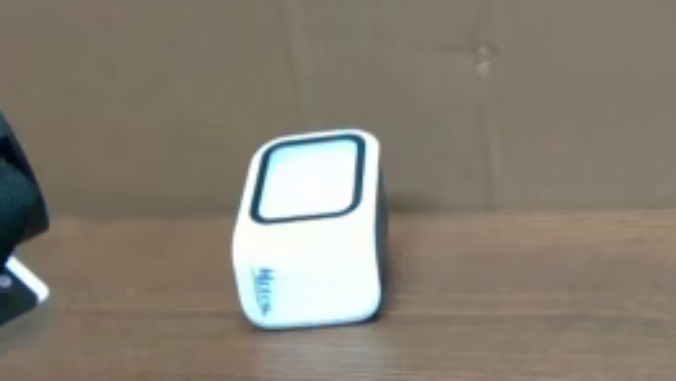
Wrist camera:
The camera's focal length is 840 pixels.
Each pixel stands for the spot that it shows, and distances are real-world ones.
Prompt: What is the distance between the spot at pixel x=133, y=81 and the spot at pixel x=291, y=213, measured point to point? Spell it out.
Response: twenty-seven centimetres

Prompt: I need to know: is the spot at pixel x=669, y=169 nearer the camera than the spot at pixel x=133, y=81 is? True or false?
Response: true

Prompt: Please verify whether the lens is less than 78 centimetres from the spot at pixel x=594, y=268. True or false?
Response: true

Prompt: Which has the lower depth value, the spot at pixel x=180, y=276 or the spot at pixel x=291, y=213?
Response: the spot at pixel x=291, y=213

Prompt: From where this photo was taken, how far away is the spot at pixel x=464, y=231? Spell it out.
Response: sixty-two centimetres

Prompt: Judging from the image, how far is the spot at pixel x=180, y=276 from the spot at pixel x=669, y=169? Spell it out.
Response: thirty-seven centimetres

